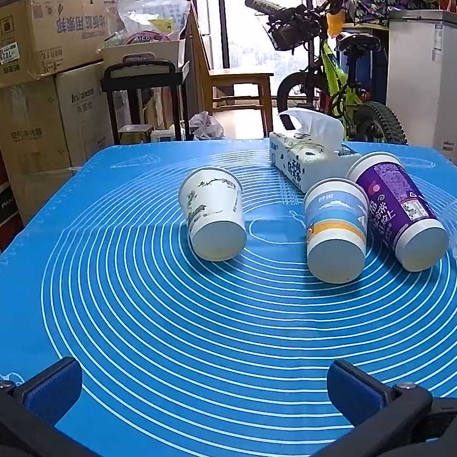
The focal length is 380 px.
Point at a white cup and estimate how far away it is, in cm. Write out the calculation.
Location: (210, 194)
Edges: (185, 217), (242, 210)
Size in pixels = sqrt((242 - 185)^2 + (217 - 210)^2) = 57 px
Real size: about 5.4 cm
Depth = focal length * real size / size in pixels = 380 * 5.4 / 57 = 36.0 cm
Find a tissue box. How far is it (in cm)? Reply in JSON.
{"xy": [302, 158], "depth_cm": 44.3}
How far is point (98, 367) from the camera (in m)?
0.261
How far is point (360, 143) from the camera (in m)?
0.629
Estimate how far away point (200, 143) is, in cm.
66.0
